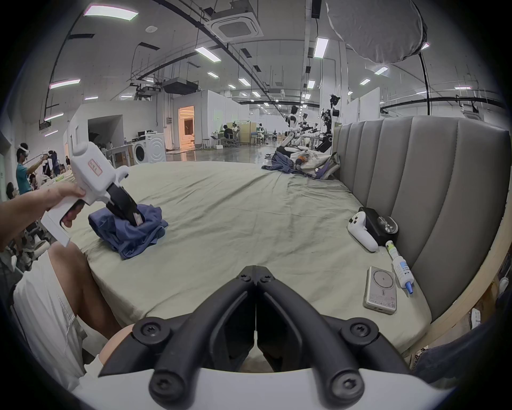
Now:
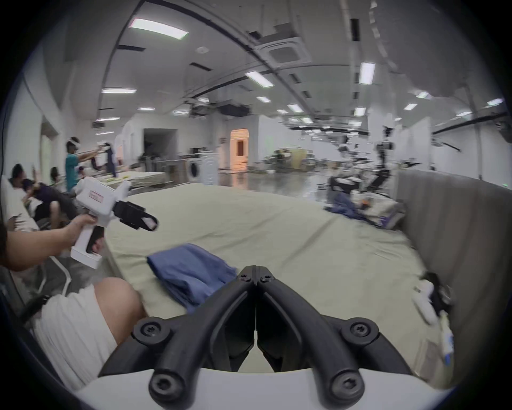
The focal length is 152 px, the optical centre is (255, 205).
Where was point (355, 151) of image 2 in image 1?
[304, 121]
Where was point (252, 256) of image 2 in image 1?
[181, 206]
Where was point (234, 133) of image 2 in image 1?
[181, 111]
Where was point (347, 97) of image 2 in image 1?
[300, 71]
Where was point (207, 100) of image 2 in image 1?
[154, 80]
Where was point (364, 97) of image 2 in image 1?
[316, 70]
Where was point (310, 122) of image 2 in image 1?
[260, 95]
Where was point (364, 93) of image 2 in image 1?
[316, 67]
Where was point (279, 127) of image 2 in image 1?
[228, 102]
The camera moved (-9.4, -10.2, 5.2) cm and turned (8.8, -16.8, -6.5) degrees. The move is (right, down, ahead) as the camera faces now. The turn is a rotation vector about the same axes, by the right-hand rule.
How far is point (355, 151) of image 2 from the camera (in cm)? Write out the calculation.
Same point in image 1: (304, 121)
Lens distortion: too large to triangulate
Depth ≈ 394.9 cm
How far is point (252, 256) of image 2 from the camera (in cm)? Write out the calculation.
Same point in image 1: (181, 206)
Lens distortion: too large to triangulate
Depth ≈ 46.5 cm
